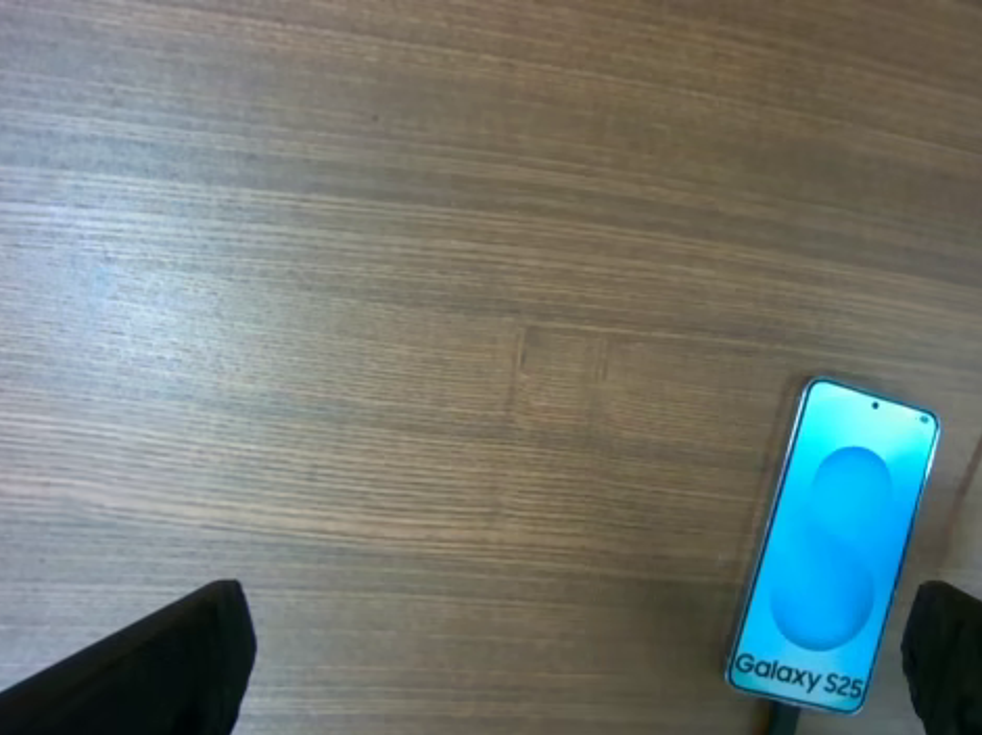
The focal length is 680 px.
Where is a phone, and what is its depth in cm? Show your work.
Location: (857, 466)
Endpoints: (791, 702), (875, 396)
Apparent size = sqrt((875 - 791)^2 + (702 - 396)^2) = 317 px
Real size: about 14.5 cm
Depth = focal length * real size / apparent size = 680 * 14.5 / 317 = 31.1 cm
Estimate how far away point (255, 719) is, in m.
0.27
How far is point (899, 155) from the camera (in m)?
0.32
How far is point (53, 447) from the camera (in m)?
0.26
